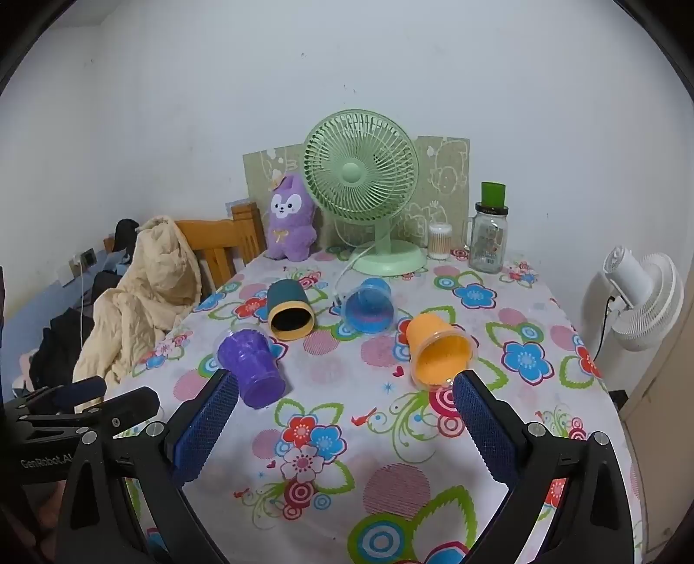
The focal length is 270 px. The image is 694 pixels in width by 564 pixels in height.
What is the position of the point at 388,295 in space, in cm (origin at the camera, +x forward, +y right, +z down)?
(35.5, 5.8, -0.2)

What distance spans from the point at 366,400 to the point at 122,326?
562mm

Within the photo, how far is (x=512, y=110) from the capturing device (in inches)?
16.74

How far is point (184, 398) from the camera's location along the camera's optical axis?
291 mm

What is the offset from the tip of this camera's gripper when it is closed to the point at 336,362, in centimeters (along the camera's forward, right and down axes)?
(21.1, -1.2, 4.8)

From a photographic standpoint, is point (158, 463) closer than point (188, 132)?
Yes

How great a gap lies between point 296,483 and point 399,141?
0.480 meters

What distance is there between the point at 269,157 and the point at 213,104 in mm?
280

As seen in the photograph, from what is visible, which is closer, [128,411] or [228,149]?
[128,411]

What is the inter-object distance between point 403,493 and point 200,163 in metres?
0.926

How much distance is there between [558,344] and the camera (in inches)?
11.90

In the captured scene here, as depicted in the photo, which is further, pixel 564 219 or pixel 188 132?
pixel 188 132

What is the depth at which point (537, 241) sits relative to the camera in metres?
0.567

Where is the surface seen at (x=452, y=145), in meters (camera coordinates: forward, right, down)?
(0.519, 0.252, -0.356)

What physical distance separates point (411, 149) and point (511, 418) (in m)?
0.422

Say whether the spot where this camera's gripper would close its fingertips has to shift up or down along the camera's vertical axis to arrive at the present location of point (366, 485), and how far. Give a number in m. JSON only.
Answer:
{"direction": "down", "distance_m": 0.131}

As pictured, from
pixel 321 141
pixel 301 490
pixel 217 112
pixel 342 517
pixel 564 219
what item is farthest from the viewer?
pixel 217 112

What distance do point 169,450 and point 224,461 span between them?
21.4 centimetres

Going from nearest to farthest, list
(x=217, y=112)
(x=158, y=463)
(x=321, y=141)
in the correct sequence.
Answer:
1. (x=158, y=463)
2. (x=321, y=141)
3. (x=217, y=112)

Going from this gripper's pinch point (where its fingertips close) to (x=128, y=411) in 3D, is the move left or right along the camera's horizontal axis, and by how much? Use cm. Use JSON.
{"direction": "left", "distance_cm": 11.7}

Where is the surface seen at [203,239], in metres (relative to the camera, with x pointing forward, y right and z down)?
(0.768, -0.460, -0.186)

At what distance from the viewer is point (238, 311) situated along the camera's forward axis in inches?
18.61

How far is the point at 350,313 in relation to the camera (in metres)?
0.389

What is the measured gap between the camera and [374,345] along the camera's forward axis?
0.362 meters

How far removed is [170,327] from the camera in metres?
0.603

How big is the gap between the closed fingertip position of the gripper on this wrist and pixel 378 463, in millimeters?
148

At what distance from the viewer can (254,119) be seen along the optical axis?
58.4 cm
